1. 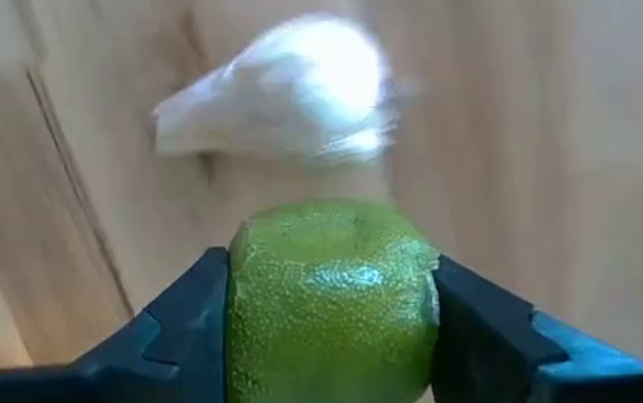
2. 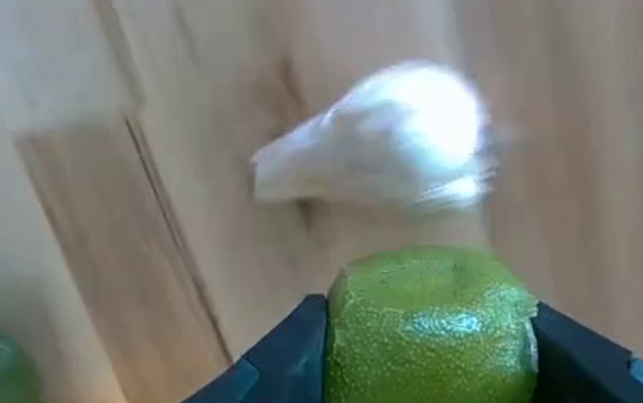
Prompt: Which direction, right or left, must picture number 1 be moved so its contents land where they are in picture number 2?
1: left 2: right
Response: 2

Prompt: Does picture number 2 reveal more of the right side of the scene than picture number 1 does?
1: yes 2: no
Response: 2

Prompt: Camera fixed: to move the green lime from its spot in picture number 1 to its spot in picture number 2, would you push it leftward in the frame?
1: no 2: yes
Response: 1

